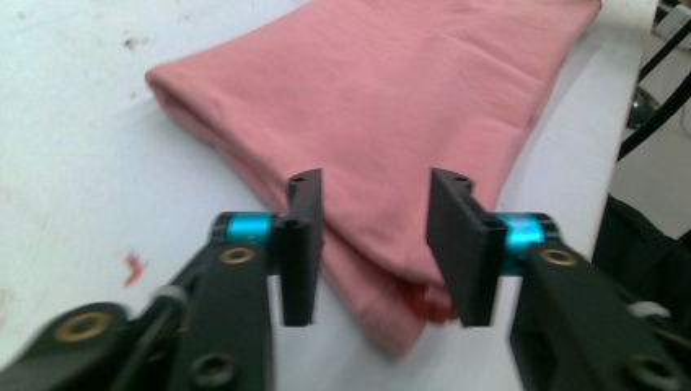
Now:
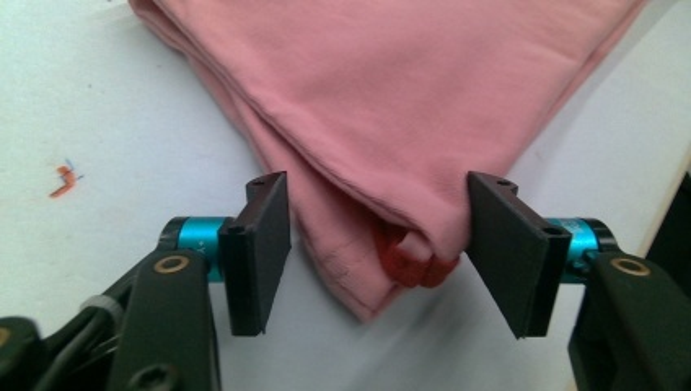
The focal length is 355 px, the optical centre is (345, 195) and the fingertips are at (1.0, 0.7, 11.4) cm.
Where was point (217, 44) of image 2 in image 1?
[241, 131]
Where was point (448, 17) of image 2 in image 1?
[425, 101]
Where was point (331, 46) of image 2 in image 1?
[340, 132]
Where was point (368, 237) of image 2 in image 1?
[393, 288]
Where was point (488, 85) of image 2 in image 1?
[462, 153]
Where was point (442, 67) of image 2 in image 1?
[428, 142]
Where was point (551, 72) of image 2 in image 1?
[505, 139]
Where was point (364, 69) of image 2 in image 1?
[371, 145]
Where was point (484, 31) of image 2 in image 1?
[453, 110]
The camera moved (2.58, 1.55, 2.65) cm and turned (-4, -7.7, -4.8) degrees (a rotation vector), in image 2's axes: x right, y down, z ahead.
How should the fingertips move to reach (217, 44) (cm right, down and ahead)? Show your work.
Same point in image 1: (241, 131)
Lens distortion: small
With the camera's turn undone = (241, 131) rotated by (4, 7.7, 4.8) degrees = (296, 101)
Disparity in x = 296 - 217 = 79 px
Pixels from centre = 296 - 345 = -49 px
Depth = (focal length · move right - pixels from centre · move ahead) / disparity = (355 · 2.58 - (-49) · 2.65) / 79 = (915.9 - (-129.85)) / 79 = 1045.75 / 79 = 13.2 cm
Right of the camera = (x - centre x) · depth / focal length = (217 - 345) · 13.2 / 355 = -4.8 cm
Down from the camera = (y - centre y) · depth / focal length = (44 - 195) · 13.2 / 355 = -5.6 cm
Offset = (right, down, depth) - fingertips = (-4.8, -5.6, 13.2) - (1.0, 0.7, 11.4) = (-5.8, -6.3, 1.8) cm
Would closing now pinch that exact spot? no
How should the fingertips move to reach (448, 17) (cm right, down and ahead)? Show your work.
Same point in image 1: (425, 101)
Lens distortion: small
With the camera's turn undone = (425, 101) rotated by (4, 7.7, 4.8) degrees = (489, 79)
Disparity in y = 79 - 17 = 62 px
Pixels from centre = 79 - 195 = -116 px
Depth = (focal length · move down - pixels from centre · move ahead) / disparity = (355 · 1.55 - (-116) · 2.65) / 62 = (550.25 - (-307.4)) / 62 = 857.65 / 62 = 13.8 cm
Right of the camera = (x - centre x) · depth / focal length = (448 - 345) · 13.8 / 355 = 4.0 cm
Down from the camera = (y - centre y) · depth / focal length = (17 - 195) · 13.8 / 355 = -6.9 cm
Offset = (right, down, depth) - fingertips = (4.0, -6.9, 13.8) - (1.0, 0.7, 11.4) = (3.0, -7.6, 2.4) cm
Would closing now pinch that exact spot? no
